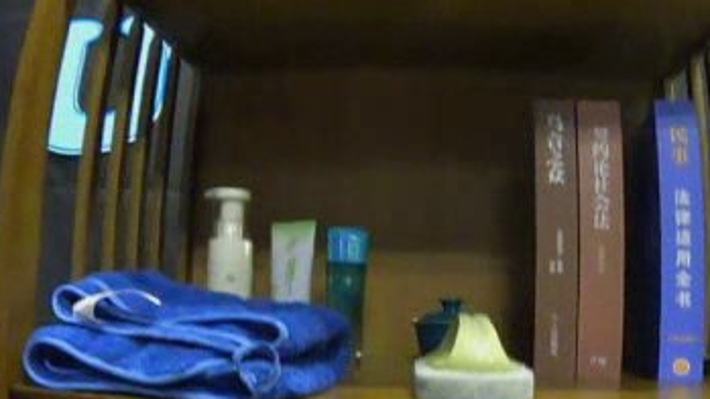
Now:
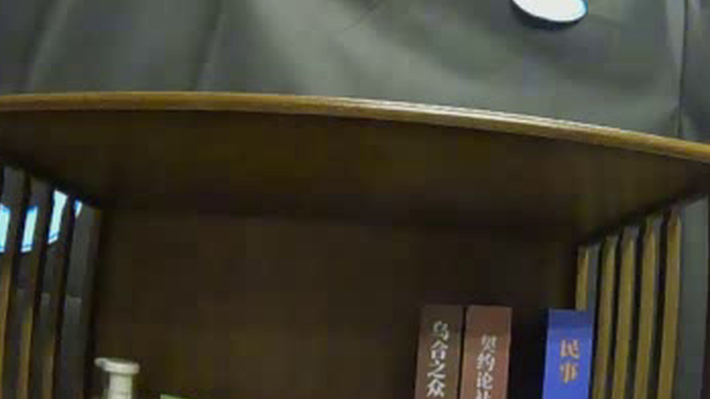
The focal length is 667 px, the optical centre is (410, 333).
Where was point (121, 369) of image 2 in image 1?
[231, 195]
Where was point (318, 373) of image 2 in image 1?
[427, 208]
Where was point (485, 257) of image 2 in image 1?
[582, 87]
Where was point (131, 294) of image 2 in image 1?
[231, 142]
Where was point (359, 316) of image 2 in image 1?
[463, 152]
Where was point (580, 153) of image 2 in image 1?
out of view
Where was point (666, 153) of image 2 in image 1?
out of view
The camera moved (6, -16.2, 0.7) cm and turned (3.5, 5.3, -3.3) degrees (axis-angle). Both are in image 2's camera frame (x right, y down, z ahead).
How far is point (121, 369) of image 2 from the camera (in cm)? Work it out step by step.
In image 1: (231, 195)
Lens distortion: too large to triangulate
Depth by eye ≈ 59.1 cm
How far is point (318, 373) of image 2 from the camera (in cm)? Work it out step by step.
In image 1: (427, 208)
Lens distortion: too large to triangulate
Depth by eye ≈ 71.7 cm
